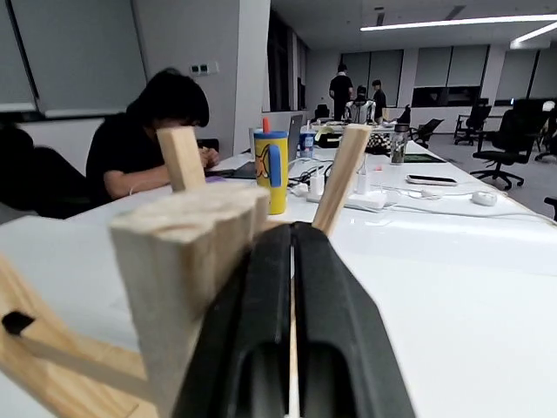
At what distance from the camera does pixel 428,355 appear? (in cm) Reply in plain English. Pixel 428,355 sits about 29.0 centimetres away.
I'd like the distance from the camera to pixel 434,343. (in cm) Reply in plain English. Maybe 30.5 centimetres.
Of the two, pixel 252,218 and pixel 496,392, which is closest to the camera? Reply in plain English. Pixel 252,218 is in front.
Say the depth of pixel 291,213. (in cm) Reply in plain English. Looks like 69.6 centimetres.
Guess how far pixel 473,296 is from the lens. (in cm) Reply in plain English. 38.2 centimetres or so.
I need the actual distance from pixel 434,343 to pixel 236,225, not the on-screen one. (in cm) Reply in plain English. About 32.7 centimetres, straight-line.
pixel 236,225 further than 10 centimetres from cam
Answer yes or no. No
